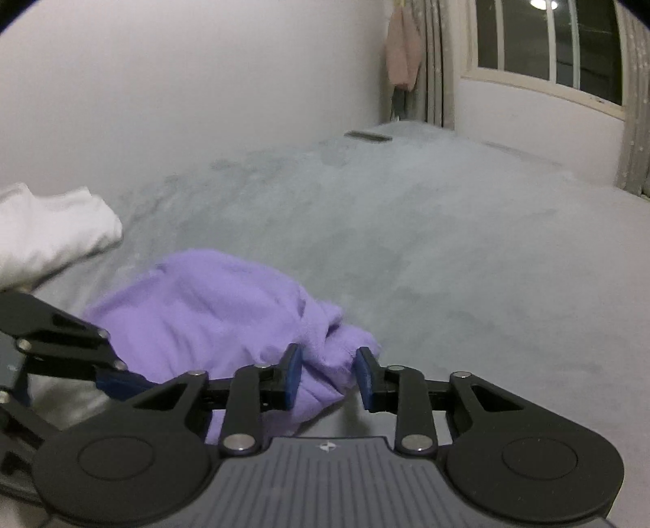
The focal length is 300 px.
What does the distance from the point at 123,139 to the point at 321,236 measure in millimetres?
1107

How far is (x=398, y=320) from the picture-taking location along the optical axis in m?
0.231

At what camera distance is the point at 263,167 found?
621 millimetres

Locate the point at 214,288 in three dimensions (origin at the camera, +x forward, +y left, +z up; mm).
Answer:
(212, 82, -5)

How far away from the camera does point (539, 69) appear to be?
147.3cm

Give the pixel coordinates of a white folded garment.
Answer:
(49, 228)

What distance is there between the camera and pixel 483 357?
193 mm

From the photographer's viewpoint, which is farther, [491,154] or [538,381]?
[491,154]

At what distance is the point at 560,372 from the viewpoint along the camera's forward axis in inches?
6.67

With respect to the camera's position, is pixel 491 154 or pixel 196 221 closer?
pixel 196 221

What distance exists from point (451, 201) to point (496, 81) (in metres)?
2.205

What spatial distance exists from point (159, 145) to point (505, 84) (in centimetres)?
236.5

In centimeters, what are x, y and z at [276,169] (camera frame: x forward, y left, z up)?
(61.2, 10.6, 24.2)

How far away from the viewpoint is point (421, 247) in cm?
32.4

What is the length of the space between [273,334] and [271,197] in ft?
1.164

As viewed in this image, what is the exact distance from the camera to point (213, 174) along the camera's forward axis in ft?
1.913

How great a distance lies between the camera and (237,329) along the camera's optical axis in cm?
17.0
